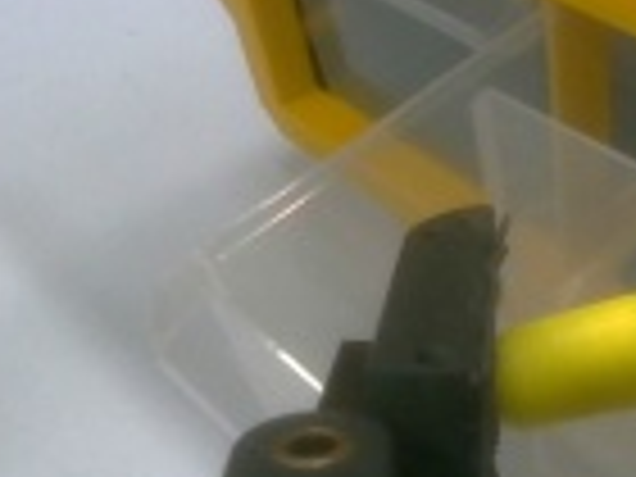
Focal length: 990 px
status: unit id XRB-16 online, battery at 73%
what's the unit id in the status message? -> the unit id is XRB-16.
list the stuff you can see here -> dark gripper, rounded yellow object, clear plastic container, yellow-orange frame, pale surface
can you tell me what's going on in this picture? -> a dark gripper finger is next to a smooth, rounded yellow object coming in from the right. behind them is a clear plastic container, and past that there's part of a yellow-orange frame. it's all on a pale surface and looks a bit blurry.
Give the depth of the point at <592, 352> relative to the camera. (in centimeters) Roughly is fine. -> The camera is 8 cm from the point at <592, 352>.
